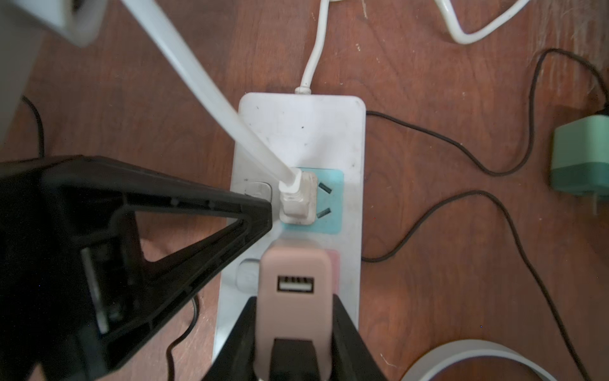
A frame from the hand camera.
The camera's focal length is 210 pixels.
Prompt: how far between point (224, 63) and the pink adapter seen at (293, 260)
Use millimetres. Reply in plain English.
Response: Looks like 159 millimetres.

Prompt: depth from camera for the white plug seen at (297, 202)
Use millimetres. Reply in plain English.
Response: The camera is 102 millimetres from the white plug seen at (297, 202).

Prompt: Would you say the power strip seen at (297, 131) lies more than 76 millimetres from where the camera is? Write 1 for yes and 0 for no.
Response: 1

Prompt: how far away is the blue socket seen at (330, 198) from the camera in this shot
Use millimetres. Reply in plain English.
Response: Looks like 121 millimetres.

Prompt: How far apart, point to point, are the power strip seen at (297, 131) and the blue socket seen at (330, 198) in millimetres? Reply in plain English.
Response: About 42 millimetres, straight-line.

